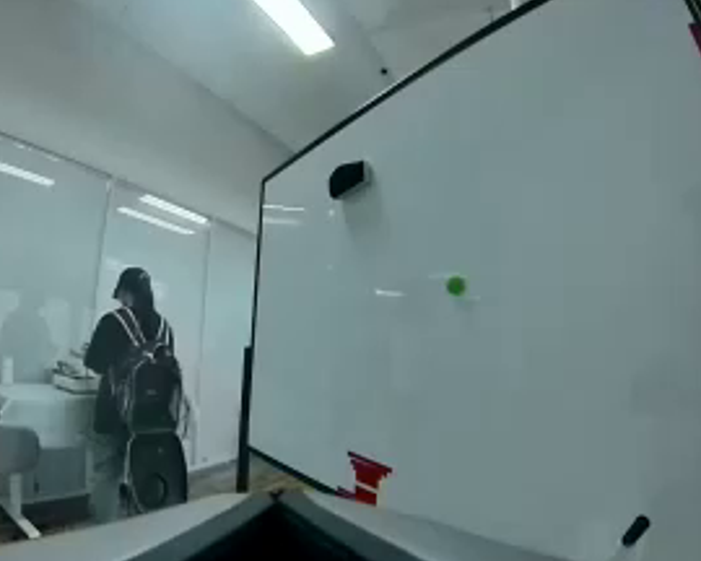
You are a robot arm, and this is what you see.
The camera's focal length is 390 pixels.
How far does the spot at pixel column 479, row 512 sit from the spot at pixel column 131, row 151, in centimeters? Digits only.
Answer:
329
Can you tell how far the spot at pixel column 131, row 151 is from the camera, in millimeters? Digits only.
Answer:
2780
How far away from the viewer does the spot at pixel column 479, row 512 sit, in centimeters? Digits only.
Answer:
54
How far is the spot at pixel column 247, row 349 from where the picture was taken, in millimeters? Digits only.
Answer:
1212
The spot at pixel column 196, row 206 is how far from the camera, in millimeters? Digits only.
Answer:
3364
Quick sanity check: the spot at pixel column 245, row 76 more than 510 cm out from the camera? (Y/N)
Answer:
N.
